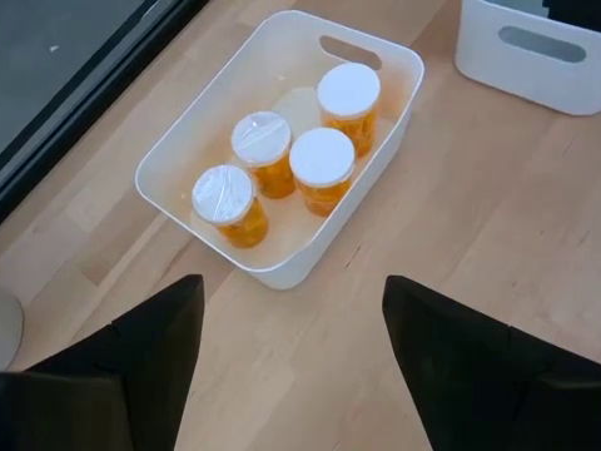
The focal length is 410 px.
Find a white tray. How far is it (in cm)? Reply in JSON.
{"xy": [281, 62], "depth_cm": 36.5}
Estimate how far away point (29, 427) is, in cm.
4.0
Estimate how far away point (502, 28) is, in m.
0.31
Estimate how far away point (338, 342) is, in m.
0.30
